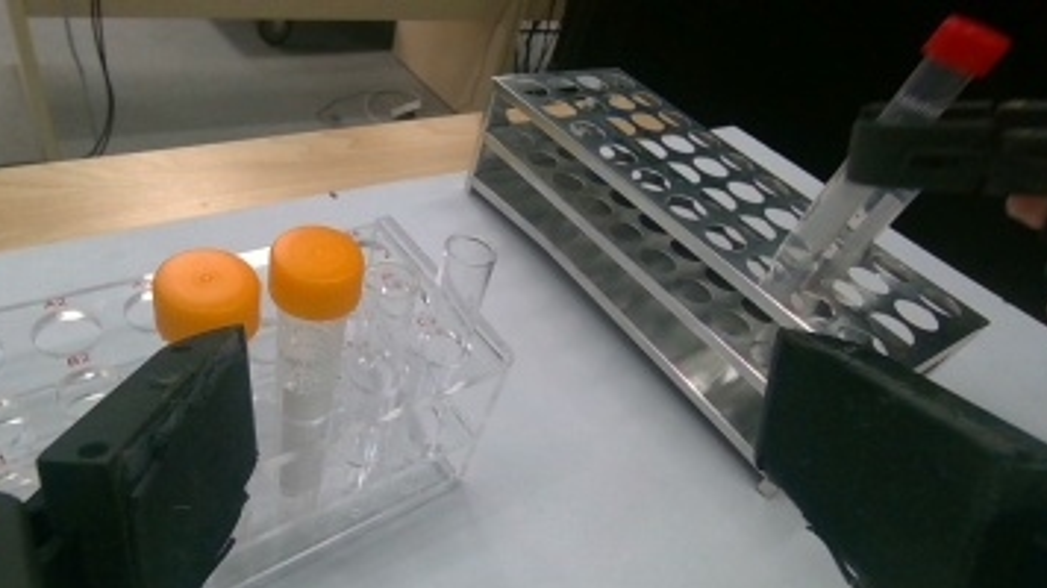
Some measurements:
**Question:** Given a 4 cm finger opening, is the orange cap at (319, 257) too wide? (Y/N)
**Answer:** N

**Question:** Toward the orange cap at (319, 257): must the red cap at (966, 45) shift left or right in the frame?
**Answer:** left

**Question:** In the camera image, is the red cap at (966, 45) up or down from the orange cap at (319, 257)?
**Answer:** up

